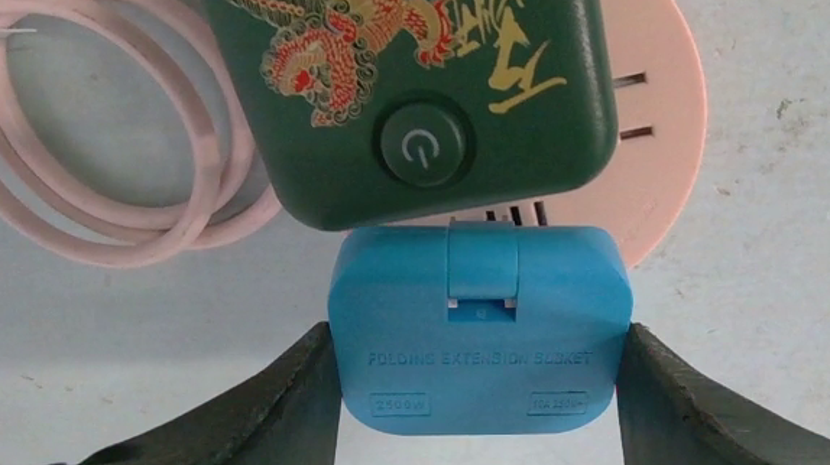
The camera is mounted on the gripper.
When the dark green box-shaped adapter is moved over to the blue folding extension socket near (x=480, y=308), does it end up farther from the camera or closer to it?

farther

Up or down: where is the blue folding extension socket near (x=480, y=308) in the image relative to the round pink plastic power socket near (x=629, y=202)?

down

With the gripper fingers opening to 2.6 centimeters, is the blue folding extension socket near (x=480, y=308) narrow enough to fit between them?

no

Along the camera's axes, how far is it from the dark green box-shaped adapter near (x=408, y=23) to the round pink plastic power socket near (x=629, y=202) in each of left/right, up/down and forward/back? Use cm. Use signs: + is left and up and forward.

[-4.6, -1.8, 7.1]

